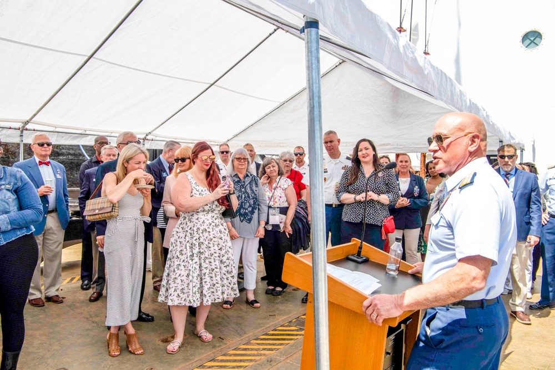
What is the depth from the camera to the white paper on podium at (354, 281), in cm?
198.7
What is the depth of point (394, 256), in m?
2.213
